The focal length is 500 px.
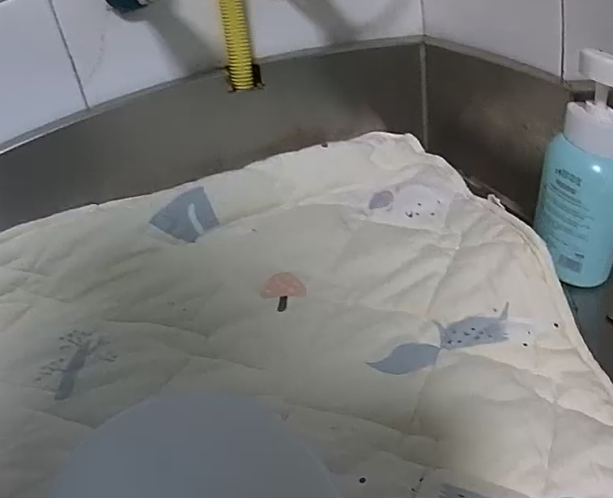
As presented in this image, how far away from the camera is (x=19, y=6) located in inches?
11.31

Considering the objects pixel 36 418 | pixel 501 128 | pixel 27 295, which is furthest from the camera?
pixel 501 128

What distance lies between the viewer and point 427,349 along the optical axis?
26.7cm

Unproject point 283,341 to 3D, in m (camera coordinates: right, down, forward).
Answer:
(-0.013, 0.052, 0.278)

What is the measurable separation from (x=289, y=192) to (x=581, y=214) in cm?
21.7

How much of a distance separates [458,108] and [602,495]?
0.347 meters

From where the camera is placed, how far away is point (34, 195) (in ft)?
1.080

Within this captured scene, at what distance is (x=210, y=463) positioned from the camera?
0.334 feet

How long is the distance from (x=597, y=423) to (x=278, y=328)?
0.191 meters

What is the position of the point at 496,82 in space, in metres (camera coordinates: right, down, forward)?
(0.165, -0.148, 0.388)

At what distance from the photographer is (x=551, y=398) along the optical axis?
0.772ft

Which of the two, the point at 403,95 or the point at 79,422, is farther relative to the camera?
the point at 403,95

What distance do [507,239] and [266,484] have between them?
0.253 m

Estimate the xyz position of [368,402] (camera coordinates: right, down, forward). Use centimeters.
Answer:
(3.2, 7.4, 24.0)

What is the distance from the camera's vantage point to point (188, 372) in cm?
26.3

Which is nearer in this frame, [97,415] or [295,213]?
[97,415]

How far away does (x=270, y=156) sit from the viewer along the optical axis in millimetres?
404

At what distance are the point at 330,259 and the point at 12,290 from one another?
0.232m

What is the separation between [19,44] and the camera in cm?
30.0

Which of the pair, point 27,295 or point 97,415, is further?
point 27,295

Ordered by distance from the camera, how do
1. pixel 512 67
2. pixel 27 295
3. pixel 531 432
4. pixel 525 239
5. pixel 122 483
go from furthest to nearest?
pixel 512 67, pixel 27 295, pixel 525 239, pixel 531 432, pixel 122 483

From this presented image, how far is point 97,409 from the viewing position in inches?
9.59

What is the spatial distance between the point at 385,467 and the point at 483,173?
320 mm
